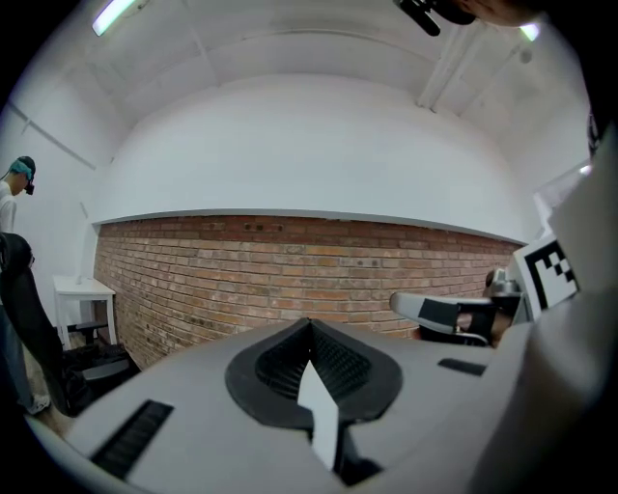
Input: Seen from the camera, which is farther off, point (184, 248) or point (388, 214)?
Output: Point (184, 248)
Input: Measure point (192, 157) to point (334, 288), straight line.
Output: 127.2 centimeters
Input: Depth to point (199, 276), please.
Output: 75.8 centimeters
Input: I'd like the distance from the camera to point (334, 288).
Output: 75.2 centimeters
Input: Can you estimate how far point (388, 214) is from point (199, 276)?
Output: 113.1 centimeters
